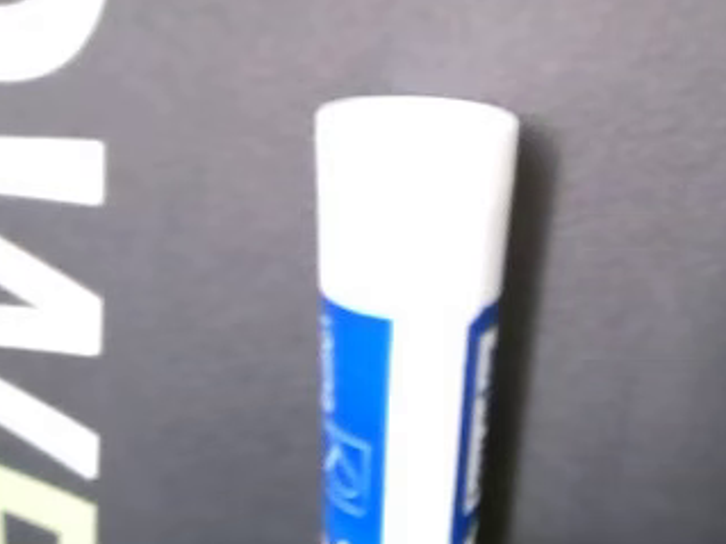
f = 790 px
The blue marker located at column 406, row 426 has a depth from the camera of 8 centimeters.
The 3D distance between pixel column 403, row 185 and pixel column 37, row 529 comes to 9 centimeters.
Of pixel column 89, row 481 and pixel column 403, row 185, the one in front from the camera's view is pixel column 403, row 185.
Looking through the camera, pixel column 699, row 7 is about 7 centimeters away.
In camera coordinates, pixel column 3, row 187 has a depth of 11 centimeters.
For pixel column 37, row 529 versus pixel column 326, row 37, closer to the camera is pixel column 326, row 37.
